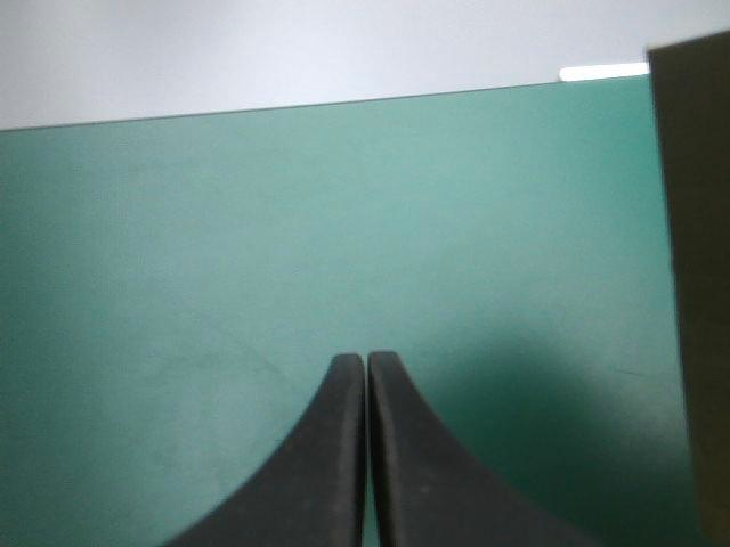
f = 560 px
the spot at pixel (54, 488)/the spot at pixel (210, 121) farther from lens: The spot at pixel (210, 121)
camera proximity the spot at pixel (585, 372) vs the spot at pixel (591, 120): The spot at pixel (585, 372)
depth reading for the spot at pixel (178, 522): 13.8 in
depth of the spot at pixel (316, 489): 2.8 in
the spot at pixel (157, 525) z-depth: 13.6 in
